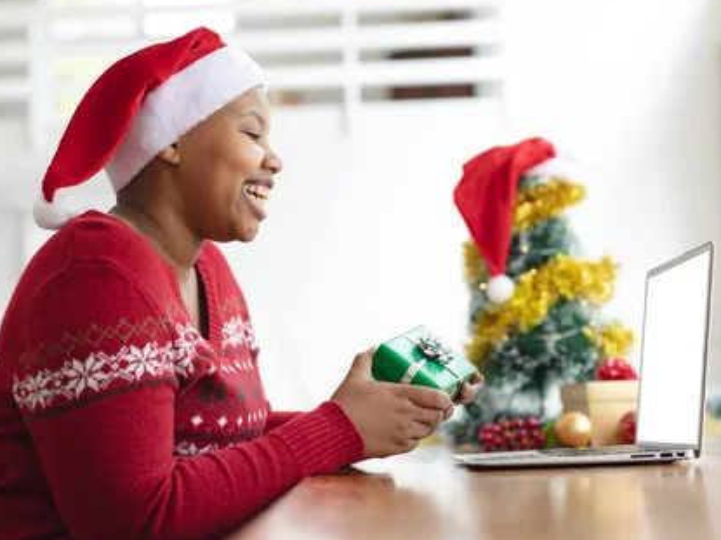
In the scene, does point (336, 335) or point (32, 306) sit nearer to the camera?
point (32, 306)

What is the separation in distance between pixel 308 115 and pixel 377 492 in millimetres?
4674

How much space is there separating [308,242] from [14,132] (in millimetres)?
1471

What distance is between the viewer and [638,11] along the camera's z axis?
18.5 ft

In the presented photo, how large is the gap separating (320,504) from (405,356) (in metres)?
0.32

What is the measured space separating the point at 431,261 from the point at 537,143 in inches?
119

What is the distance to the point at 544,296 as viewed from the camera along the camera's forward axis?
7.44ft

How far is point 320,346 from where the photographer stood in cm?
543

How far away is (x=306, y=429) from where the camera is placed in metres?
1.12

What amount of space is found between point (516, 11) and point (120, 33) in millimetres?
3199

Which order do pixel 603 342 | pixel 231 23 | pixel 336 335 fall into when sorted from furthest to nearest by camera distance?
pixel 231 23 > pixel 336 335 > pixel 603 342

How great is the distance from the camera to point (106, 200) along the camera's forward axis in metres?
5.73

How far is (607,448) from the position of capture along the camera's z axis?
1.32 metres

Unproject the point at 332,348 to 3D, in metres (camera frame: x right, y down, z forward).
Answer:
(-0.13, 0.36, 5.43)

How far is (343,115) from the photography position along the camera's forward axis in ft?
18.2

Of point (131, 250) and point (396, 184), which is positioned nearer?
point (131, 250)

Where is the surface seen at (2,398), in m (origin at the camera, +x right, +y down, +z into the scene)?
(-0.33, 0.12, 1.09)

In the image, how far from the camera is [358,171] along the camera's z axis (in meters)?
5.48

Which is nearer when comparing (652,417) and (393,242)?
(652,417)

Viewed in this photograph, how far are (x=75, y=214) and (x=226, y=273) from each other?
227mm

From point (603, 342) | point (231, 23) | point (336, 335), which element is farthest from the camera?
point (231, 23)

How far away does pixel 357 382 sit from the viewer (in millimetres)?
1180

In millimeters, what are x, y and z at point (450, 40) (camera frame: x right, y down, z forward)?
(435, -1104, 5689)
